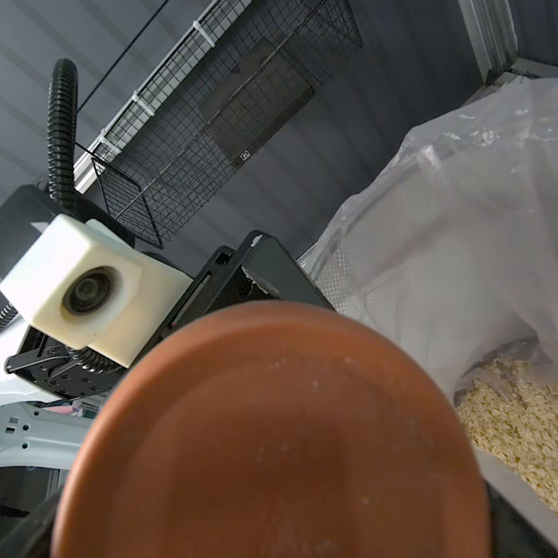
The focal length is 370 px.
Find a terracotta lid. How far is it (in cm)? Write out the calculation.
Pixel: (276, 474)
Edge pixels: (78, 454), (472, 454)
Apparent size = 472 - 78 = 394 px
Physical size: about 7.4 cm
Depth = focal length * physical size / apparent size = 370 * 7.4 / 394 = 6.9 cm
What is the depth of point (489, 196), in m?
0.227
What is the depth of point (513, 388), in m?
0.395
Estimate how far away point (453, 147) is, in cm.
21.8
